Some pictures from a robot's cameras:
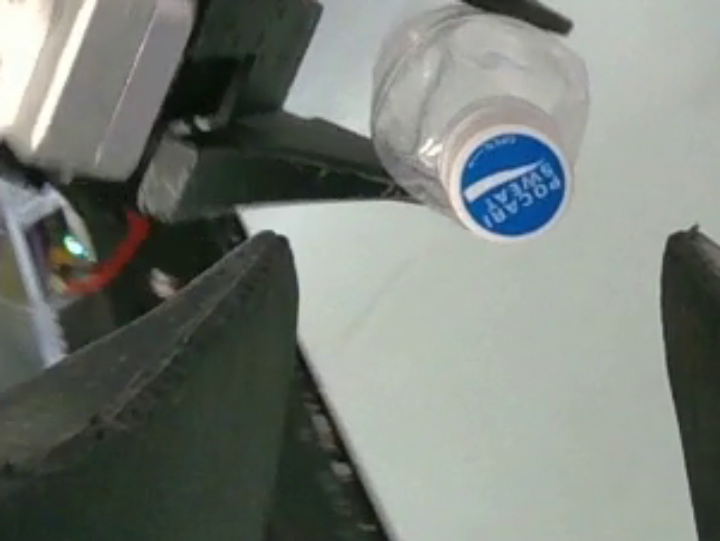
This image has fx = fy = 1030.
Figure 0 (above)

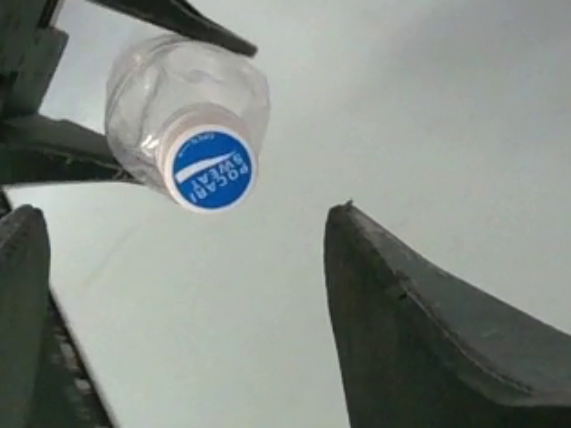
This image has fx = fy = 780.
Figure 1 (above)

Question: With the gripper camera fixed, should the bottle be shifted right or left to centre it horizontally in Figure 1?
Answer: right

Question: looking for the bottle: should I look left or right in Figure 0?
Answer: right

